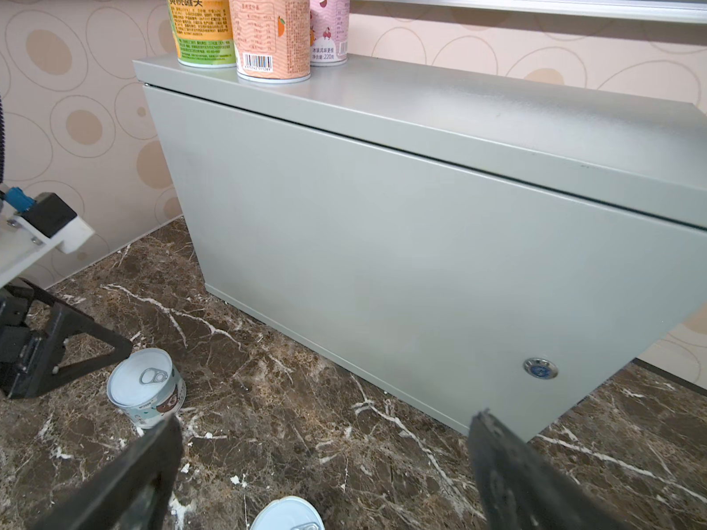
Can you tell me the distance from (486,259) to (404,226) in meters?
0.071

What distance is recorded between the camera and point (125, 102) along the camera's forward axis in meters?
0.556

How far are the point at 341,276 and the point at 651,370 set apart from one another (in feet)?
1.800

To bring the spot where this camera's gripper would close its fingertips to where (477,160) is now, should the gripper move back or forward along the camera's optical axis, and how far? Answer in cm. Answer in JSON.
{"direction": "forward", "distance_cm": 12.2}

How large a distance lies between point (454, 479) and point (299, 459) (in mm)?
192

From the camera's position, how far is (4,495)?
0.997 feet

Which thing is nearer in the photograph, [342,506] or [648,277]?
[648,277]

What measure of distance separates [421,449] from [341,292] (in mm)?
221

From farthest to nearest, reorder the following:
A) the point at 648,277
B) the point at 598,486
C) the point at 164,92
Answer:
the point at 598,486
the point at 164,92
the point at 648,277

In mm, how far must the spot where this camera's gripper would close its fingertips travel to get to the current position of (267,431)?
349

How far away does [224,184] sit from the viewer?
349 mm

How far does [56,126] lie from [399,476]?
0.759 metres

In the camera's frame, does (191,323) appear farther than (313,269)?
Yes

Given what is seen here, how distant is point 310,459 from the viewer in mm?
372

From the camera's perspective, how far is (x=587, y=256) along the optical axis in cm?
22.4

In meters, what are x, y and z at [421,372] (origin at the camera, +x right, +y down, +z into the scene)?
(0.083, 0.126, 0.383)

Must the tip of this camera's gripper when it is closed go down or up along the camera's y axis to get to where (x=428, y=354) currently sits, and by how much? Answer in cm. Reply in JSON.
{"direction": "down", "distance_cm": 4.9}

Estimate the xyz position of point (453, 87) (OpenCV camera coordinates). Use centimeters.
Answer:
(9.8, -16.6, 30.3)

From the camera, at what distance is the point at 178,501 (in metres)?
0.324

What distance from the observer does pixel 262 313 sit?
0.487 meters

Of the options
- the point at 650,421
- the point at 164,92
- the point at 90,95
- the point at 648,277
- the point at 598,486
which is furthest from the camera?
the point at 90,95

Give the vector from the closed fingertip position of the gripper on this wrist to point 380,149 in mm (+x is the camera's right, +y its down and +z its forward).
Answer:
(31, -137, 148)

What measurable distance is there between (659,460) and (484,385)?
28.9 centimetres

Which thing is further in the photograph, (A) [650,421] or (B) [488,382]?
(A) [650,421]

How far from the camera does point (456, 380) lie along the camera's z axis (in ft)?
1.187

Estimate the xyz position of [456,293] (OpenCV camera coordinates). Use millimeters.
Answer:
(95, 25, 291)

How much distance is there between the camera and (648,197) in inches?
7.51
